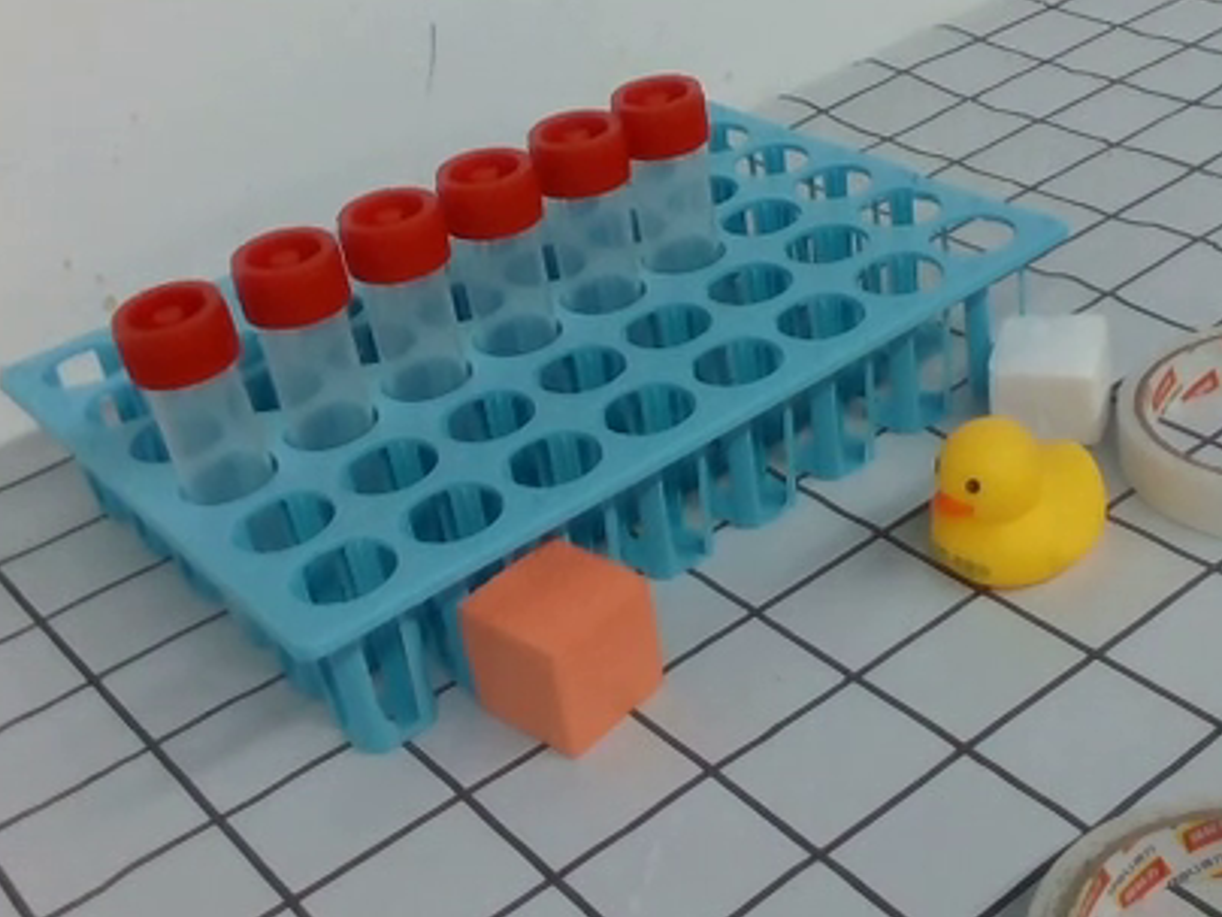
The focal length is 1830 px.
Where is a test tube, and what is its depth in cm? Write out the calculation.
Location: (173, 331)
Opposite edges: (157, 289), (239, 494)
Span in the image = sqrt((239 - 157)^2 + (494 - 289)^2) = 221 px
Physical span: about 5.7 cm
Distance from the camera = focal length * physical span / span in the image = 1830 * 5.7 / 221 = 47.2 cm
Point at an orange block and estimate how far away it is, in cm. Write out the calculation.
Location: (564, 649)
Opposite edges: (487, 710), (639, 575)
Span in the image = sqrt((639 - 487)^2 + (710 - 575)^2) = 203 px
Physical span: about 5.2 cm
Distance from the camera = focal length * physical span / span in the image = 1830 * 5.2 / 203 = 46.9 cm
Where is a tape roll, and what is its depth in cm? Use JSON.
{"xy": [1208, 497], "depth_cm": 49.8}
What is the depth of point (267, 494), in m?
0.481
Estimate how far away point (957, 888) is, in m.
0.403
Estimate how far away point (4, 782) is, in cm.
46.9
